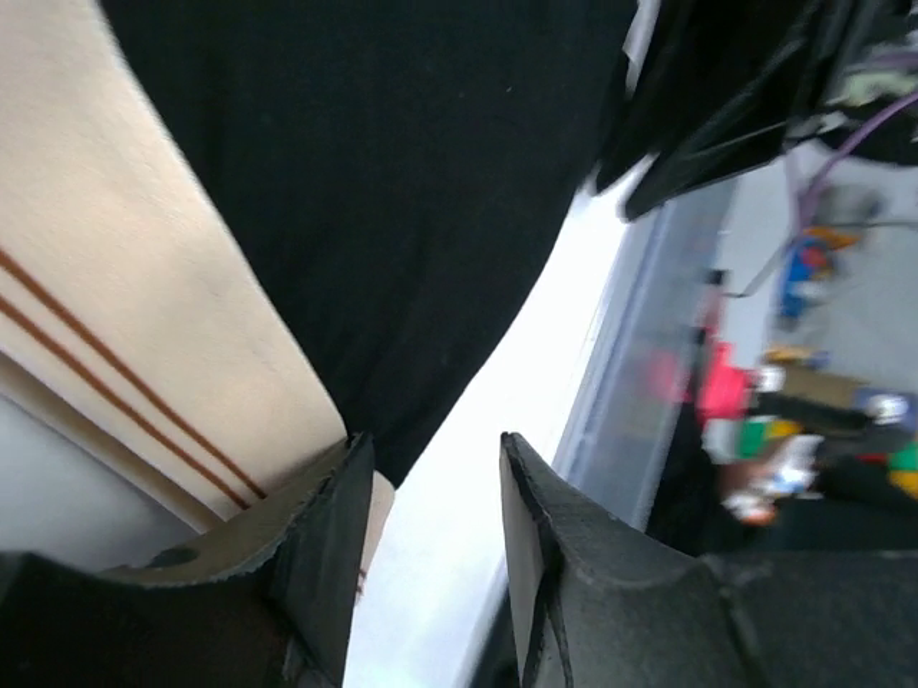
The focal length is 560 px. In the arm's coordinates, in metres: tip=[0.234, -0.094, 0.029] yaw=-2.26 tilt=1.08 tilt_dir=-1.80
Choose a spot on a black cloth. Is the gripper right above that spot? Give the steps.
Black cloth: at (393, 154)
Where the gripper would land: (377, 419)
Gap right in the image ~ 0.014 m
Gap up in the image ~ 0.069 m
Image right, in the arm's axes = (cos(yaw), sin(yaw)) = (cos(-2.26), sin(-2.26)) = (-0.636, -0.772)
Image up, in the arm's axes = (-sin(yaw), cos(yaw)) = (0.772, -0.636)
Move = gap right * image right + gap up * image up = 0.014 * (-0.636, -0.772) + 0.069 * (0.772, -0.636) = (0.044, -0.055) m
New position = tip + move = (0.234, -0.094) + (0.044, -0.055) = (0.278, -0.149) m
Length of the move = sqrt(0.044**2 + (-0.055)**2) = 0.070 m
Lined up (within 0.02 m)? 0.070 >= 0.02, so no
